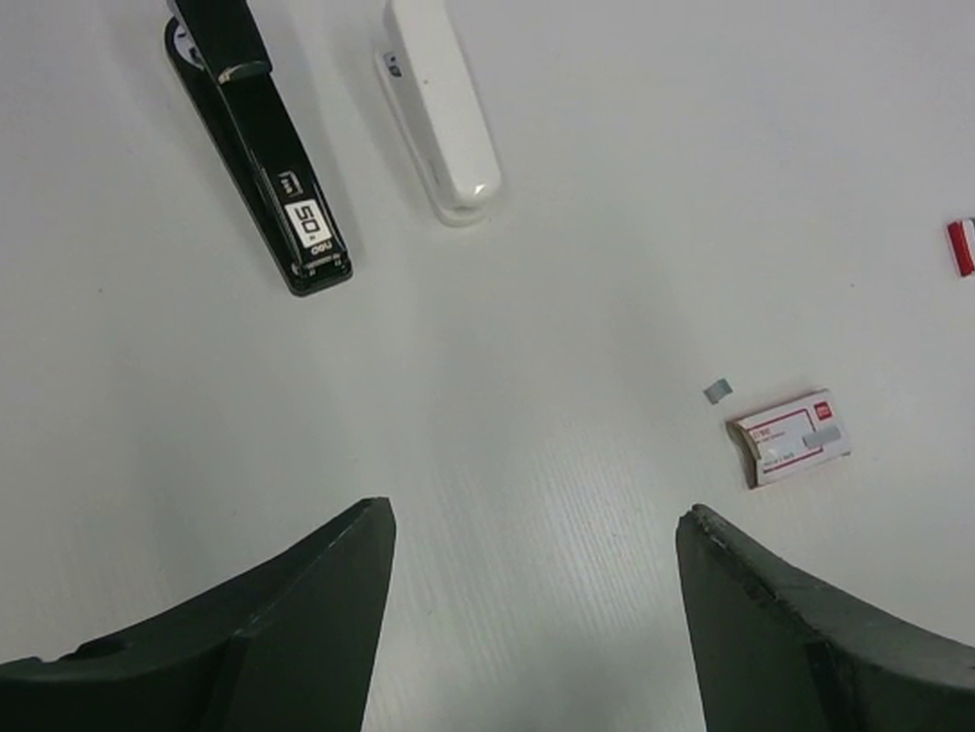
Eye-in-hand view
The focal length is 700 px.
Does the stapler at (x=214, y=40) lie left or right of the jaws?
(A) left
(B) right

A

How far ahead of your fingertips is the stapler at (x=214, y=40), counting only the way the gripper faces?
(A) 14.3 cm
(B) 57.5 cm
(C) 22.7 cm
(D) 36.2 cm

C

